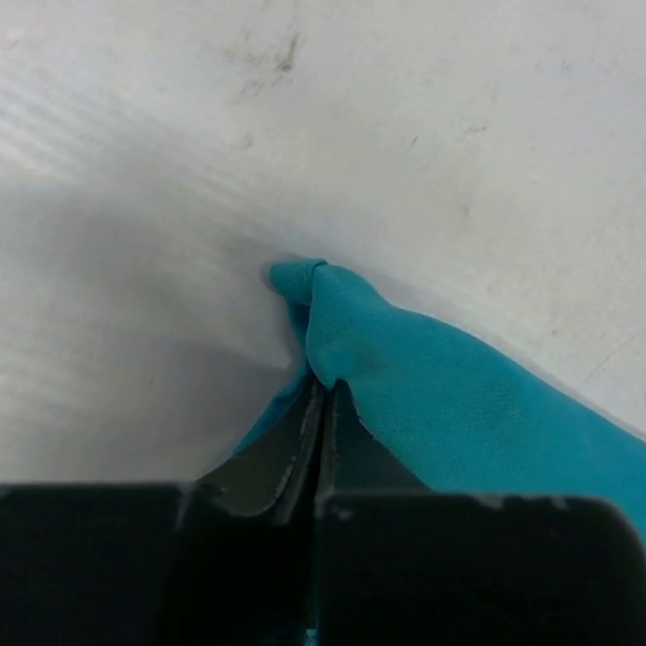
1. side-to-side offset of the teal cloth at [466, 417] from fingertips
Right: 0.04m
